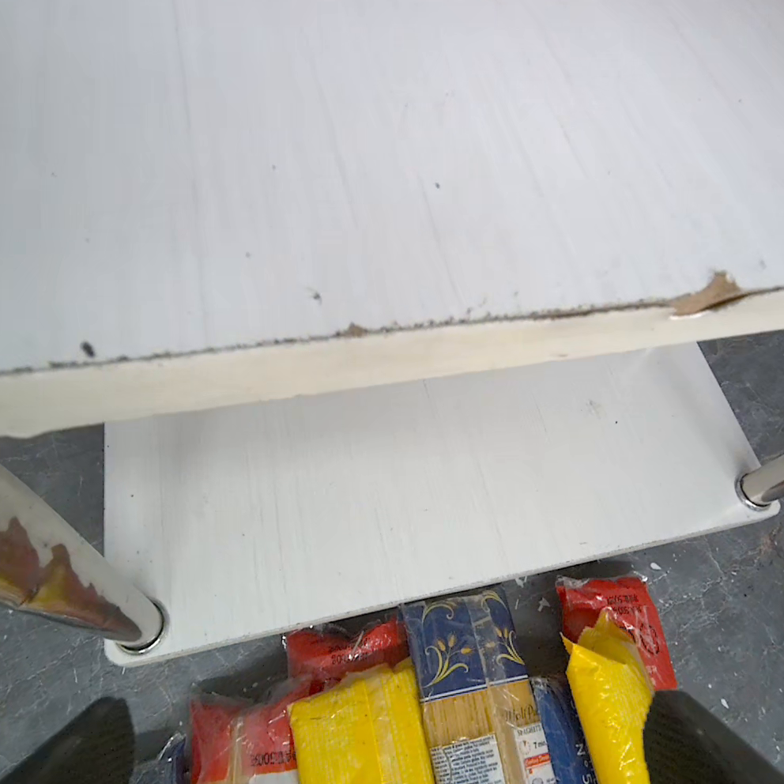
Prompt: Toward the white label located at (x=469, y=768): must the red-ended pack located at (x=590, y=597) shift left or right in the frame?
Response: left

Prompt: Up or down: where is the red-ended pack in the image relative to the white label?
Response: up

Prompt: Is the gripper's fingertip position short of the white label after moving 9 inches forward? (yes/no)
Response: no

